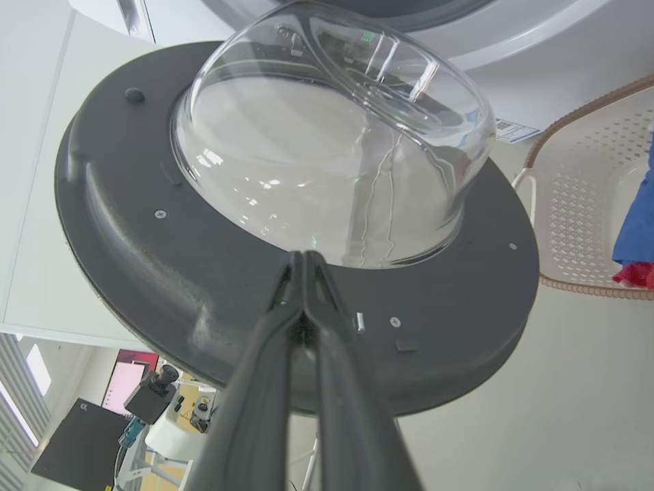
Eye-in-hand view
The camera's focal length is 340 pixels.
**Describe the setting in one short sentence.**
It is a bright indoor room with a front-loading washing machine or dryer and robotic equipment in the background.

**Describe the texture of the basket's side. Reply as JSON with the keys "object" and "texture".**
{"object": "basket", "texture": "perforated with many small holes"}

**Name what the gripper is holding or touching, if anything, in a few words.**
the dark grey rim of a round door

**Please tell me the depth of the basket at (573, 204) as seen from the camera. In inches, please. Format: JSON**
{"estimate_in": 21.4}

